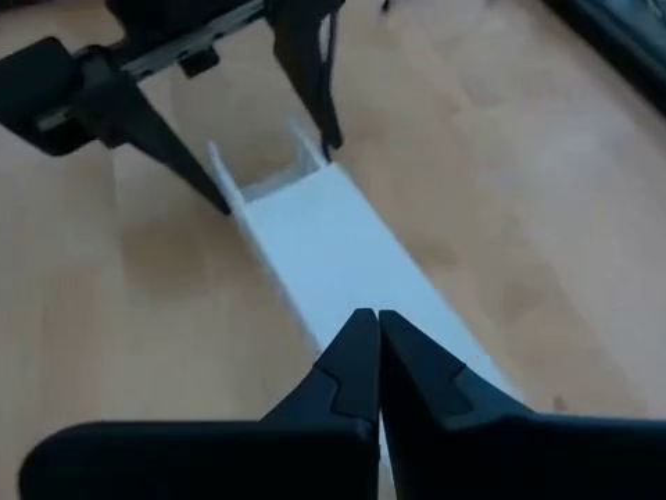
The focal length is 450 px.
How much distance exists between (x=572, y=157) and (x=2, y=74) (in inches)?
11.64

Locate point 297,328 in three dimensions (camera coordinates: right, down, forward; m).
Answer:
(-0.017, 0.039, 0.226)

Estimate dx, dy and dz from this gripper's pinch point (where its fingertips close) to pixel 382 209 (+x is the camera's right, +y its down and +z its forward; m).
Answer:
(0.018, -0.043, 0.153)

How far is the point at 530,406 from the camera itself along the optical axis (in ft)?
0.663

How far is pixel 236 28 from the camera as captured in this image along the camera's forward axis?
23.0 centimetres

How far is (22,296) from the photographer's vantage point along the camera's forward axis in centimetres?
24.0

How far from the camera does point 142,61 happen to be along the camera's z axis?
0.213 metres

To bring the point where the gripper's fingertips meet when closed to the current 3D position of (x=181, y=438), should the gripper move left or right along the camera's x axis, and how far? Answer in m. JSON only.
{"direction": "left", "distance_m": 0.023}

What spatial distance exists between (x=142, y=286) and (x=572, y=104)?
0.291m

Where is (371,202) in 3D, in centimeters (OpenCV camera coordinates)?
(2.2, -2.8, 26.5)

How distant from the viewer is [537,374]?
20.9cm

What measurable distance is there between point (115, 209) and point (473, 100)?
0.239 meters

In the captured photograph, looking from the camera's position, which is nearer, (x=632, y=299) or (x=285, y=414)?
(x=285, y=414)

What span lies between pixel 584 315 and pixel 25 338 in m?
0.280

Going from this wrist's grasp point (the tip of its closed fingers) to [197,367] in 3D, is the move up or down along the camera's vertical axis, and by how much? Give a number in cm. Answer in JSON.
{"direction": "down", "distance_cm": 3.7}

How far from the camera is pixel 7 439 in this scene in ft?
0.664

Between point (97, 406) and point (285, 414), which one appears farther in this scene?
point (97, 406)

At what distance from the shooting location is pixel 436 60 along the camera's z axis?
33.1 cm

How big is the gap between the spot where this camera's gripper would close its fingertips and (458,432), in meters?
0.056

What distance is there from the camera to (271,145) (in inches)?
11.49

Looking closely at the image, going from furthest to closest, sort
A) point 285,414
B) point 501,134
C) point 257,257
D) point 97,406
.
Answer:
point 501,134
point 257,257
point 97,406
point 285,414

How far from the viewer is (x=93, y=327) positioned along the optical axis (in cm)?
23.0

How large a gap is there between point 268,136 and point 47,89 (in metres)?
0.134

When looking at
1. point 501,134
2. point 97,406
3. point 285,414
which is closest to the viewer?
point 285,414

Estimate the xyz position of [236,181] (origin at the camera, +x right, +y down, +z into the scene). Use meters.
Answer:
(-0.059, -0.042, 0.278)

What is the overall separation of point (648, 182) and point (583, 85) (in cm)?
8.8

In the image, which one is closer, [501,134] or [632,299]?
[632,299]
